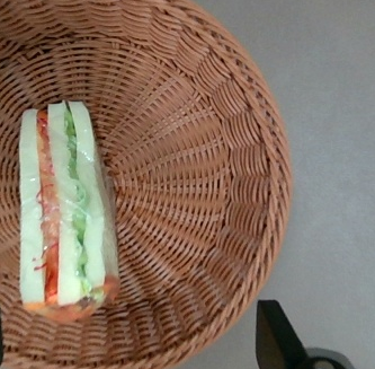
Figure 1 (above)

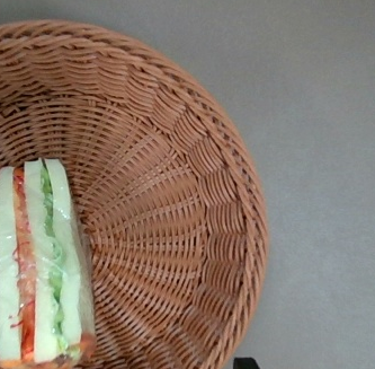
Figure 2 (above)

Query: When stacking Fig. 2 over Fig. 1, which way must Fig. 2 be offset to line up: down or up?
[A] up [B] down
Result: A
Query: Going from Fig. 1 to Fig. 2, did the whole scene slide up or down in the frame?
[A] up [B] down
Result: B
